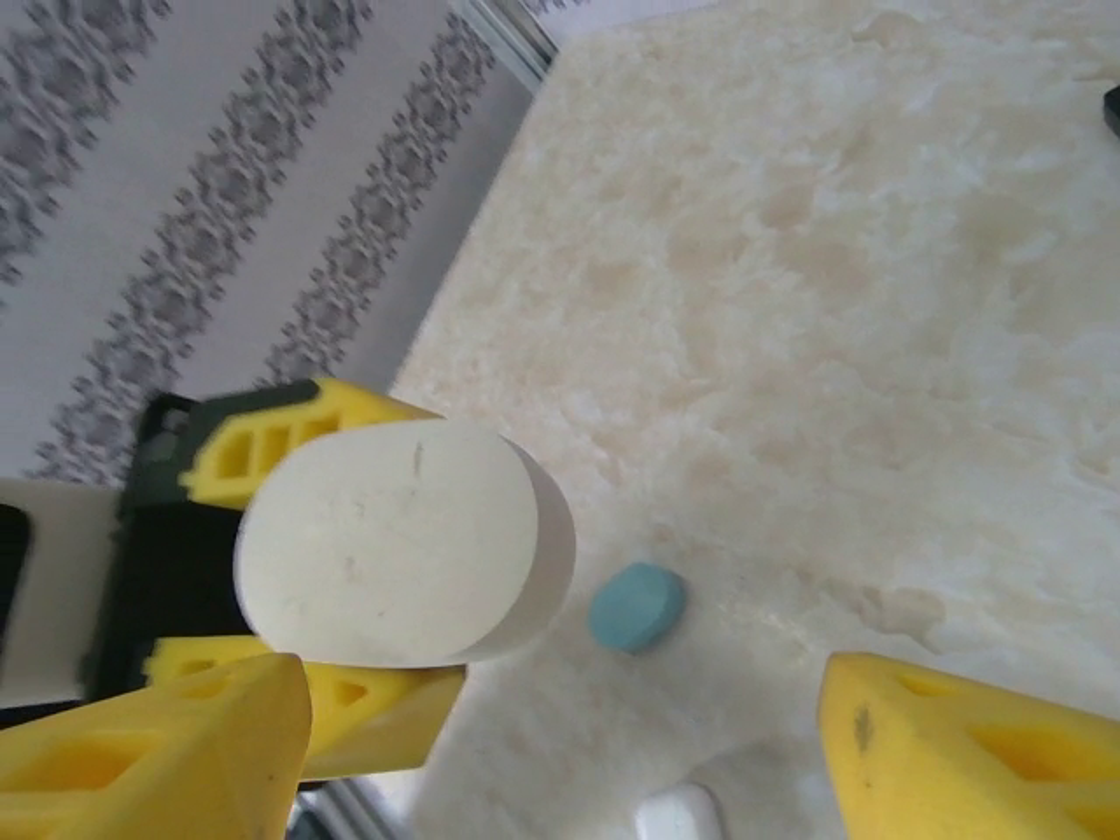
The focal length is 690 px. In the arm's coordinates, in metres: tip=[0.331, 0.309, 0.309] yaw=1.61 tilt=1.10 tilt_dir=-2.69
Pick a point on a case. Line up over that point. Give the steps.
Case: at (394, 543)
Where the gripper would land: (984, 766)
Offset right in the image ≈ -0.027 m
Offset up in the image ≈ 0.024 m
Image right, in the arm's axes = (cos(yaw), sin(yaw)) = (cos(1.61), sin(1.61)) = (-0.039, 0.999)
Image up, in the arm's axes = (-sin(yaw), cos(yaw)) = (-0.999, -0.039)
Move = offset right * image right + offset up * image up = -0.027 * (-0.039, 0.999) + 0.024 * (-0.999, -0.039) = (-0.023, -0.028) m
Goal = tip + move = (0.331, 0.309) + (-0.023, -0.028) = (0.308, 0.281) m
Distance to move = sqrt((-0.023)^2 + (-0.028)^2) = 0.036 m
Lined up already (within 0.02 m)? 0.036 >= 0.02, so no
